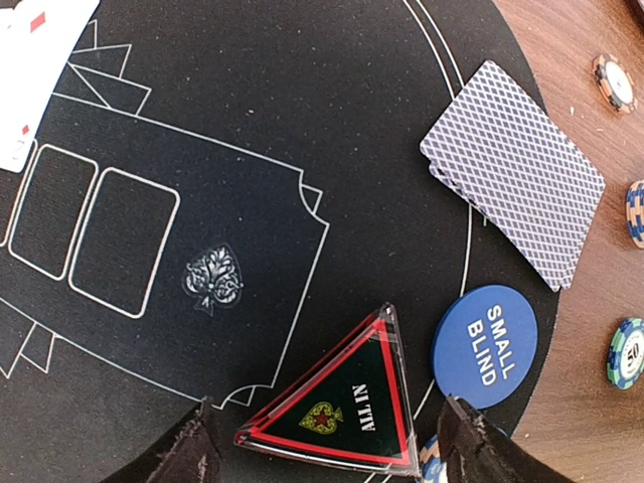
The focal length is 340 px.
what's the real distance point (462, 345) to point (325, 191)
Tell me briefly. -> roughly 0.073 metres
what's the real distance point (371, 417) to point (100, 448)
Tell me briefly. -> roughly 0.106 metres
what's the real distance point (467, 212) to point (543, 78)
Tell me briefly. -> roughly 0.091 metres
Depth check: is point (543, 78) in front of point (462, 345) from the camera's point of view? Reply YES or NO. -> NO
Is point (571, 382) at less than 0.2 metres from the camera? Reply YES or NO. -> YES
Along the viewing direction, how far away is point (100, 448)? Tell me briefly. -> Close to 0.095 metres.
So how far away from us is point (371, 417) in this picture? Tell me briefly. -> Approximately 0.106 metres.
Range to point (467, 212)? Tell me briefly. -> About 0.120 metres from the camera.
